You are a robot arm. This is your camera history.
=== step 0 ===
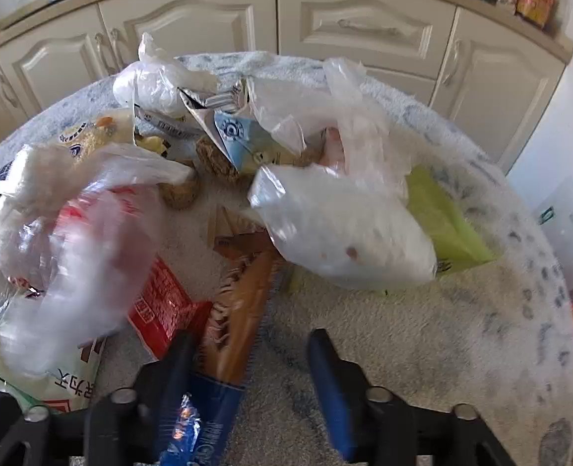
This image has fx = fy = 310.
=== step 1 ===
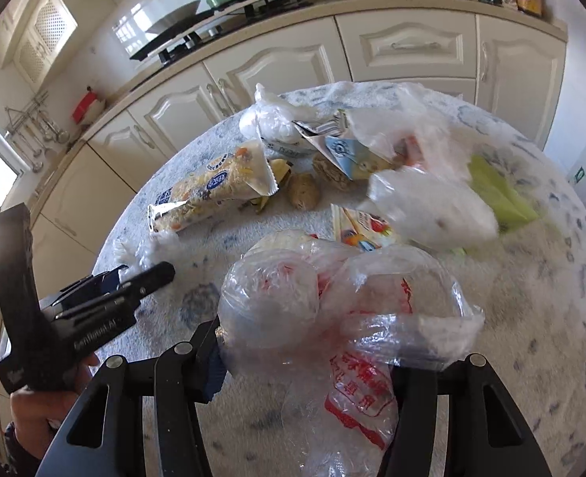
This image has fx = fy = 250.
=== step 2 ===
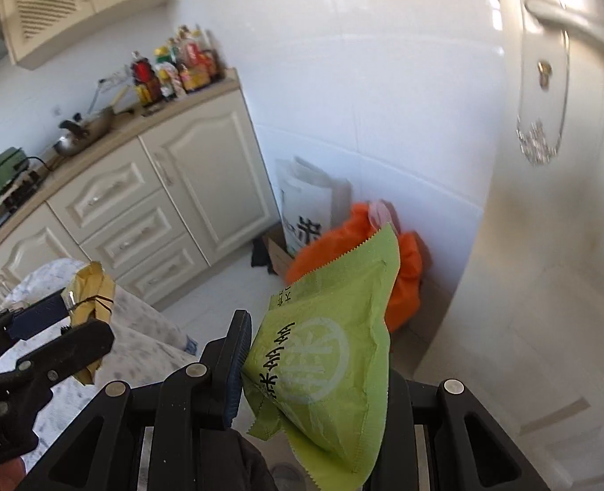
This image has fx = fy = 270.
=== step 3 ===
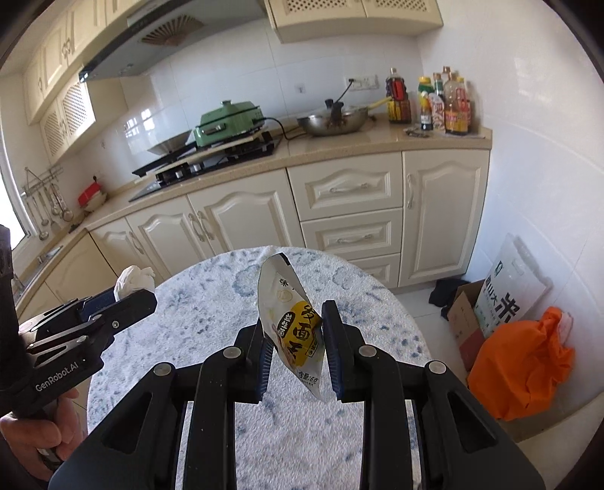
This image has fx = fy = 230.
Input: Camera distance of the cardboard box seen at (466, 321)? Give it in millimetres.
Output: 743 millimeters.
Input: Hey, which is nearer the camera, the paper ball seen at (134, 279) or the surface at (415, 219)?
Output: The paper ball seen at (134, 279).
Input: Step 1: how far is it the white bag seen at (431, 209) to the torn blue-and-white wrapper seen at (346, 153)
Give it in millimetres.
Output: 76 millimeters.
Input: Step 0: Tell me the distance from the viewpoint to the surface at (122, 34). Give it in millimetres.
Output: 540 millimeters.
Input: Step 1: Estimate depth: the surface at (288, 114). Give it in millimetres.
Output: 165 millimeters.
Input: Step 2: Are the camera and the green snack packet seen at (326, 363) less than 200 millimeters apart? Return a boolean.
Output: True
